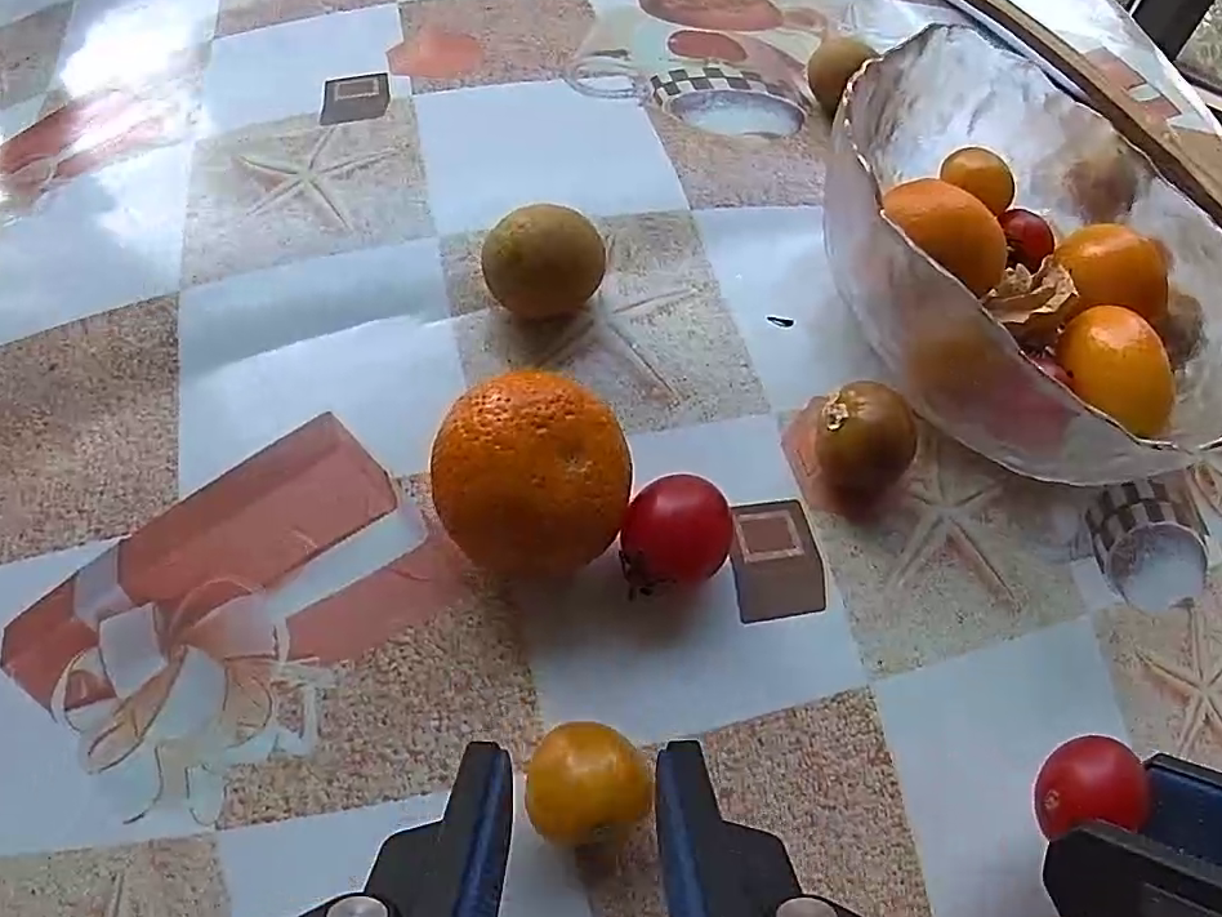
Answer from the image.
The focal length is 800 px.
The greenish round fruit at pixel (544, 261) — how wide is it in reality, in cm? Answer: Somewhere near 2.7 cm.
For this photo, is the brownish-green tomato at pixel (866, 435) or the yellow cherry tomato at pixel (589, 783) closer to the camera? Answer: I'd say the yellow cherry tomato.
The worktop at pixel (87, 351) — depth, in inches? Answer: The depth is 6.5 in.
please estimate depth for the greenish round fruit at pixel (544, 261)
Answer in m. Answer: Approximately 0.161 m.
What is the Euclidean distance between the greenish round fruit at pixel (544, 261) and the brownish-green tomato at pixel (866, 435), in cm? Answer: Around 7.7 cm, point to point.
